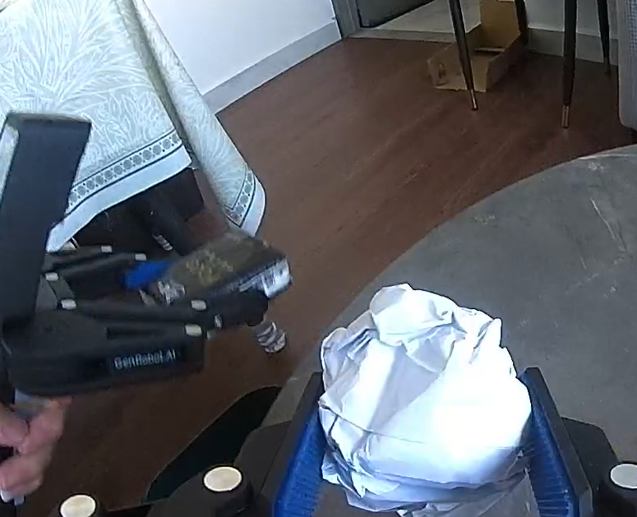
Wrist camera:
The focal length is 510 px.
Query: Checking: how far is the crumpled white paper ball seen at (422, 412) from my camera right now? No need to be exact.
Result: 96 millimeters, roughly.
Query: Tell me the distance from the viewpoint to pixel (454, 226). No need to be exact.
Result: Depth: 251 millimeters.
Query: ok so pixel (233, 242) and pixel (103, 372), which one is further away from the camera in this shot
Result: The more distant is pixel (233, 242).
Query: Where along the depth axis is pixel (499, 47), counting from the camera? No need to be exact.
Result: Roughly 1579 millimeters from the viewpoint.
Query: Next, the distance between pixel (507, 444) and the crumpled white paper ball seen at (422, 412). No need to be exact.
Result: Roughly 19 millimeters.
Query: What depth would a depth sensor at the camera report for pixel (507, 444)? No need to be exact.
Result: Looks like 93 millimeters.
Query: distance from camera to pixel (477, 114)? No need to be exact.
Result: Approximately 1339 millimeters.
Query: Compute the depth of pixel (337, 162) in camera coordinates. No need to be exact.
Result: Depth: 1366 millimeters.
